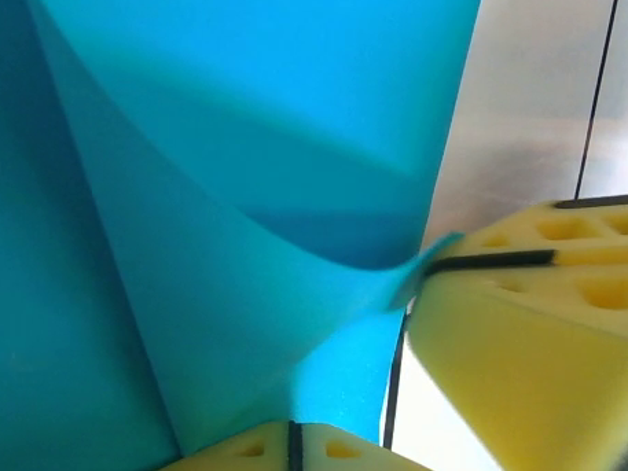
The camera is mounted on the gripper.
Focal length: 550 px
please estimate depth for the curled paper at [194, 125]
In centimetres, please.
Roughly 6.5 centimetres
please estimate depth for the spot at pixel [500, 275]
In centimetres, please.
Roughly 9.3 centimetres
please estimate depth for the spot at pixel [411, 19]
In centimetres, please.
Roughly 9.3 centimetres
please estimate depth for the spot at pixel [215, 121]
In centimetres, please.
Roughly 6.8 centimetres
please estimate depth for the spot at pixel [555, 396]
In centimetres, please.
Roughly 7.9 centimetres
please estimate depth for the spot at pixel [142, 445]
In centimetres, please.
Roughly 6.9 centimetres
